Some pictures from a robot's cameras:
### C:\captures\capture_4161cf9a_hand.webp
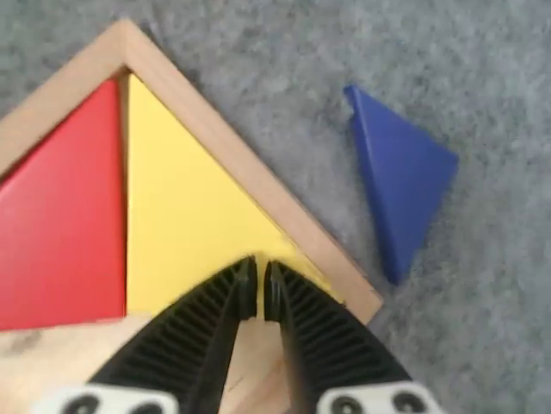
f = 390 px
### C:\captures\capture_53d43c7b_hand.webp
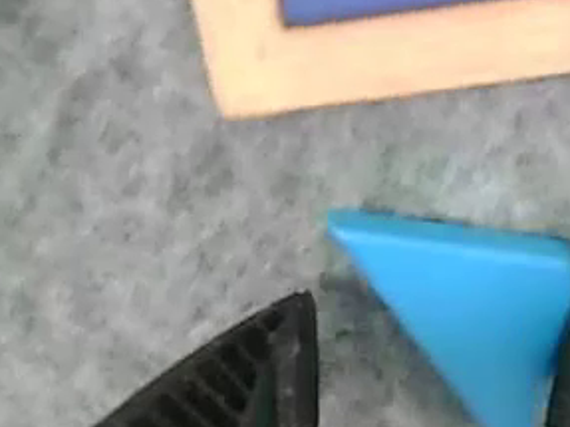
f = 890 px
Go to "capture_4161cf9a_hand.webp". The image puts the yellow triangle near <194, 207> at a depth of 12 cm.
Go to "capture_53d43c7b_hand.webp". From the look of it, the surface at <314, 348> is 12 cm from the camera.
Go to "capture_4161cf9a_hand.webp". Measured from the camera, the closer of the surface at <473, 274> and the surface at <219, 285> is the surface at <219, 285>.
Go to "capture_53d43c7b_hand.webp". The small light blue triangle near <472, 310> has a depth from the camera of 12 cm.
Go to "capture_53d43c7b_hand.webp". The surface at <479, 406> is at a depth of 12 cm.
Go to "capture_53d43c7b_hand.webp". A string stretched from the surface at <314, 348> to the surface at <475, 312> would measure 2 cm.
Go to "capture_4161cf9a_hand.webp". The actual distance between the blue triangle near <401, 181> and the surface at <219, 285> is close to 7 cm.
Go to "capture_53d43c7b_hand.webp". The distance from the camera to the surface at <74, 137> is 12 cm.
